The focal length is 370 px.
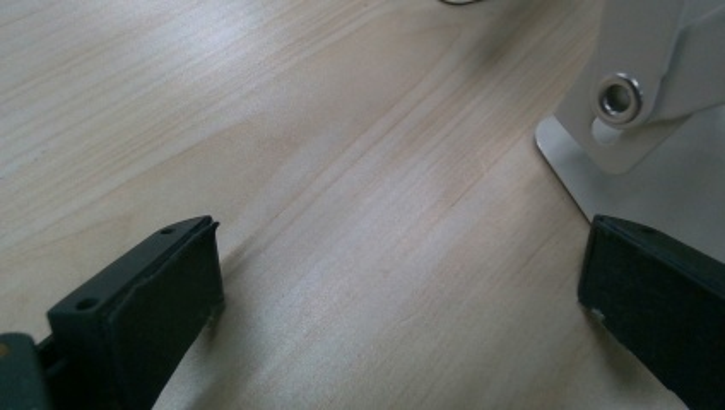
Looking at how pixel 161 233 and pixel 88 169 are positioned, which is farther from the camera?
pixel 88 169

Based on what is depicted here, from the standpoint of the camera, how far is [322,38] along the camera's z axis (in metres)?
0.14

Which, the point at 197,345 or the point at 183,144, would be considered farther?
the point at 183,144

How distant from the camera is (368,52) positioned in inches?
5.52

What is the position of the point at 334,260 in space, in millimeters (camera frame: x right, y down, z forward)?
(-8, 15, 104)

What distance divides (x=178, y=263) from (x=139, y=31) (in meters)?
0.12

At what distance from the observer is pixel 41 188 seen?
4.45 inches

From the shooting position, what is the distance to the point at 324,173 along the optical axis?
0.12m

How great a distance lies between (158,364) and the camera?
65 mm

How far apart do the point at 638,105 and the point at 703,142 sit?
0.07 meters

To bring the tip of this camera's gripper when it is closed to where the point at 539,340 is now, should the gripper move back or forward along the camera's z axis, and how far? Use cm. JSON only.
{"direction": "back", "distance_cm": 1.8}

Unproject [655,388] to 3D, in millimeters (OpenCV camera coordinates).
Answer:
(71, 45, 90)

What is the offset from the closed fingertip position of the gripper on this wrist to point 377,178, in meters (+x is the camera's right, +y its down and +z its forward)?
(-0.005, -0.016, 0.002)

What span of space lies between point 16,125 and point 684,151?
0.709 ft

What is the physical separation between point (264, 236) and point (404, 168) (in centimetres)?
4.8

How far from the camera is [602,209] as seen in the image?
110mm

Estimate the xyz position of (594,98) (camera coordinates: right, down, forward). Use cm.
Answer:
(4.5, -2.1, 7.2)

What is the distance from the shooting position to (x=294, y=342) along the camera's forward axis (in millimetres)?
95

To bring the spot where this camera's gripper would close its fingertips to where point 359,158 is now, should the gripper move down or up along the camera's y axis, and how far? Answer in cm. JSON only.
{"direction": "up", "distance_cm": 2.3}

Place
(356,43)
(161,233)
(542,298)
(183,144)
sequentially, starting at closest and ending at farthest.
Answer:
(161,233) < (542,298) < (183,144) < (356,43)

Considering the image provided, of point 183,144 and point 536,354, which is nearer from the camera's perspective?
point 536,354

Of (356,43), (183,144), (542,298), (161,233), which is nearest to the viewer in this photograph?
(161,233)

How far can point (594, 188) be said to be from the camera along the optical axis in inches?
4.44

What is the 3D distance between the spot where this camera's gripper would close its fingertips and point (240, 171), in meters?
0.05

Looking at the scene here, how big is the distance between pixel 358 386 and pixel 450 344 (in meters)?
0.03

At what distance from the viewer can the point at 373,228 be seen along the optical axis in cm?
10.9

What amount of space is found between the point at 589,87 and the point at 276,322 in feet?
0.30
